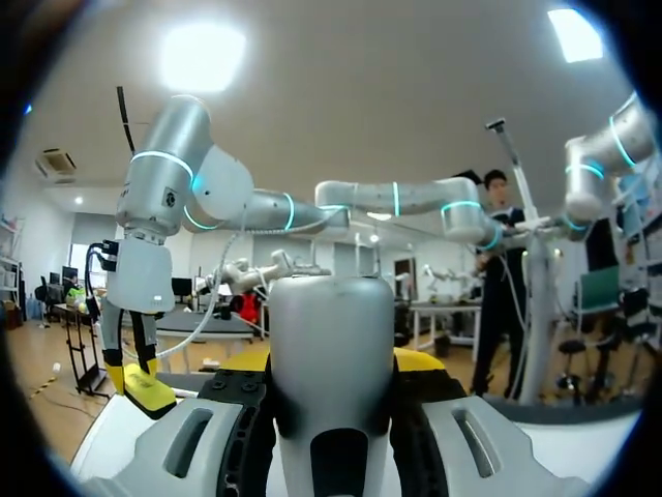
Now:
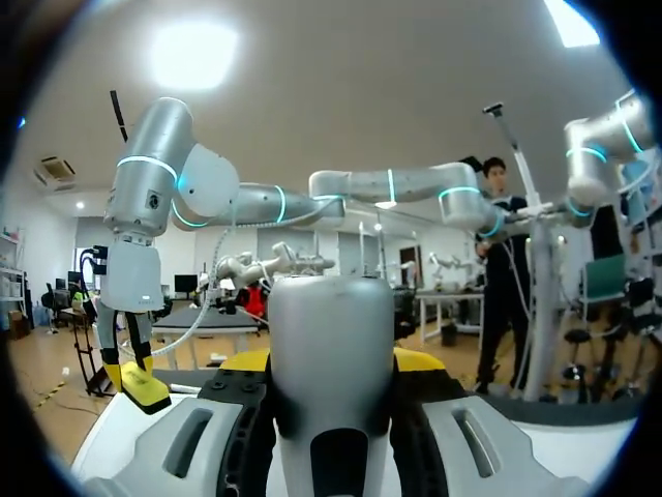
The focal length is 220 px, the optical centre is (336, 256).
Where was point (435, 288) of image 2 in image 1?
[430, 300]
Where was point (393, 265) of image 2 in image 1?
[388, 276]
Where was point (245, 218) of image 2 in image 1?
[254, 224]
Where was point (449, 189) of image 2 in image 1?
[451, 204]
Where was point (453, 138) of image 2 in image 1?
[452, 151]
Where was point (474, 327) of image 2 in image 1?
[467, 339]
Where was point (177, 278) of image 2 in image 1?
[174, 280]
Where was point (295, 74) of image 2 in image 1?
[300, 82]
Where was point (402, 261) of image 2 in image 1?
[397, 273]
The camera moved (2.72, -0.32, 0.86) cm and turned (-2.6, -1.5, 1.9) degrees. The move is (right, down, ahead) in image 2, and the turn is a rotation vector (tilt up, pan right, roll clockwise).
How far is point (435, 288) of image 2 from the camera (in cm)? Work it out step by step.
In image 1: (430, 300)
Lens distortion: too large to triangulate
Estimated depth ≈ 344.8 cm
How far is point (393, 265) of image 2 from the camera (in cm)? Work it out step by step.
In image 1: (388, 276)
Lens distortion: small
Without the rotation = (388, 276) rotated by (2.6, 1.5, -1.9) degrees = (394, 264)
Disparity in x = 394 − 393 = 1 px, too small to triangulate
Estimated depth ≈ 527.5 cm
